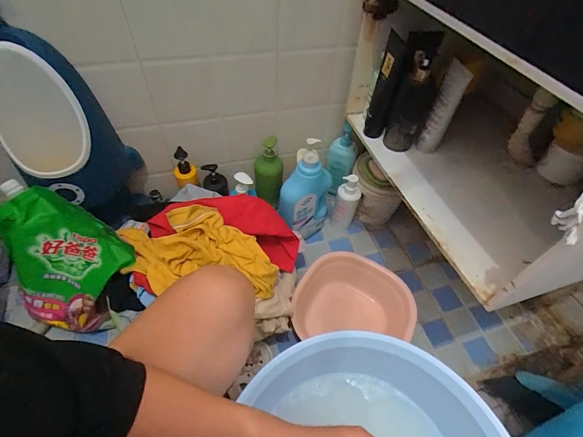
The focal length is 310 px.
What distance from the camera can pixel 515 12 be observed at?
2.046 ft

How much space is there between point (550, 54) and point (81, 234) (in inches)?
43.11

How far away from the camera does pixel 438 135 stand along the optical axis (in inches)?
27.06

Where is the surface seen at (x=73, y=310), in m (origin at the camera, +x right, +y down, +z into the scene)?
(-0.491, 0.208, 0.700)

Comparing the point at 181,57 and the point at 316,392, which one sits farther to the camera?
the point at 181,57

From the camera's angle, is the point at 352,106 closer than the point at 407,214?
Yes

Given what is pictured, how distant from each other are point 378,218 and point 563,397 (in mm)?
583

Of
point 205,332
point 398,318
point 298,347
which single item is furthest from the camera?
point 398,318

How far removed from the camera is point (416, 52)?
2.128ft

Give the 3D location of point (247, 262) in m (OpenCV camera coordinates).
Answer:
(-0.091, 0.091, 0.638)

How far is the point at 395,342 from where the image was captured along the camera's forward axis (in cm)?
47.8

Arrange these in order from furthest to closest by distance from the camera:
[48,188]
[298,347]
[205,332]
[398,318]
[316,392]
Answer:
1. [398,318]
2. [48,188]
3. [316,392]
4. [298,347]
5. [205,332]

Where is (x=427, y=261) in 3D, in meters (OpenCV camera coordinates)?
(0.416, 0.132, 0.944)

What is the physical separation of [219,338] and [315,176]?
19.47 inches

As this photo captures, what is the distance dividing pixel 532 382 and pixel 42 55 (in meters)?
1.175

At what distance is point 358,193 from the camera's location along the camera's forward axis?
2.938 ft

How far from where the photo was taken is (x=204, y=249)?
1.967 ft

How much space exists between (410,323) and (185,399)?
1.918 feet

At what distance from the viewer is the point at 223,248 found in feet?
2.147

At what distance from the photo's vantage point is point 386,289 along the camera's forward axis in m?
0.779

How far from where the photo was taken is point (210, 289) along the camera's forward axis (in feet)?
1.174

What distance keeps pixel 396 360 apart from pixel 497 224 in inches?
13.17

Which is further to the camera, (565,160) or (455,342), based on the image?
(455,342)
